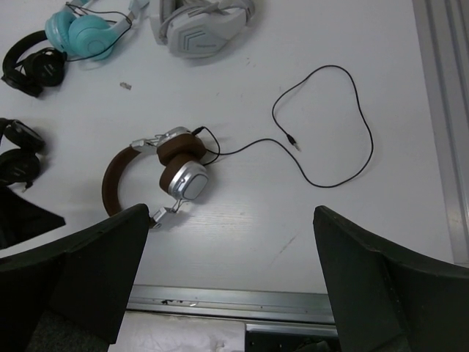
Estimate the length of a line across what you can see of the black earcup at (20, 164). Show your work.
Physical size ≈ 6.6 cm
Edge pixels: (20, 149), (20, 182)
Apparent size = 182 - 149 = 33 px
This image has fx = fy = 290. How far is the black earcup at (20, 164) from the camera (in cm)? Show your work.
Distance from the camera = focal length × physical size / apparent size = 290 × 6.6 / 33 = 58.0 cm
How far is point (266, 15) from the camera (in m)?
0.555
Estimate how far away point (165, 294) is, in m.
0.470
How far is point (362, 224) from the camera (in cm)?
42.9
